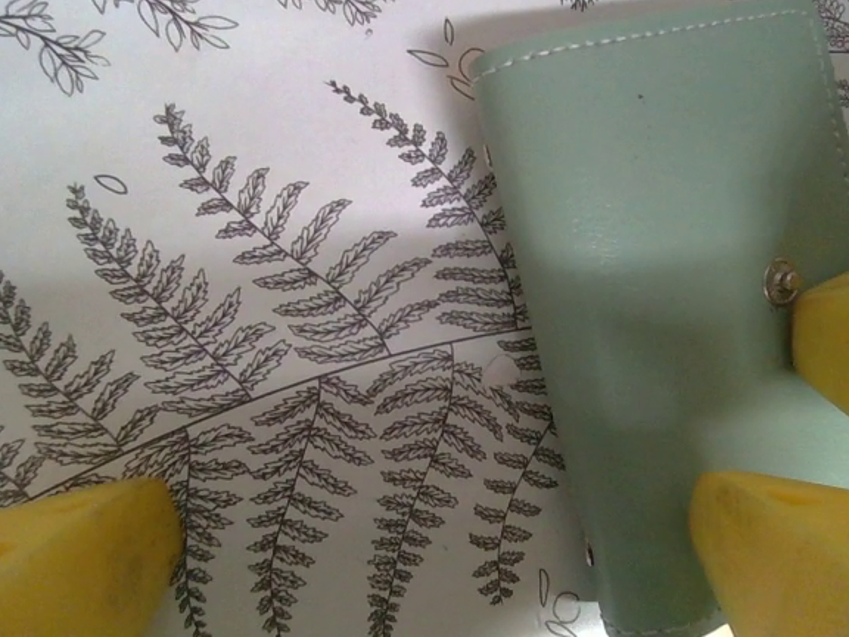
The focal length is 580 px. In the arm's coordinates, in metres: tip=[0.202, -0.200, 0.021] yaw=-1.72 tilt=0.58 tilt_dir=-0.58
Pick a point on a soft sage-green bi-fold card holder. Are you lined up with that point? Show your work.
Soft sage-green bi-fold card holder: pixel (671, 154)
Spot straight below the gripper: (433, 477)
Error right in the picture ≈ 0.037 m
Error up in the picture ≈ 0.056 m
Picture right, in the arm's axes = (cos(yaw), sin(yaw)) = (cos(-1.72), sin(-1.72)) = (-0.149, -0.989)
Picture up, in the arm's axes = (-sin(yaw), cos(yaw)) = (0.989, -0.149)
Move = error right × picture right + error up × picture up = 0.037 × (-0.149, -0.989) + 0.056 × (0.989, -0.149) = (0.050, -0.045) m
New position = tip + move = (0.202, -0.200) + (0.050, -0.045) = (0.252, -0.245) m
Length of the move = √(0.050² + (-0.045)²) = 0.067 m
Lined up (within 0.02 m)? 0.067 ≥ 0.02, so no
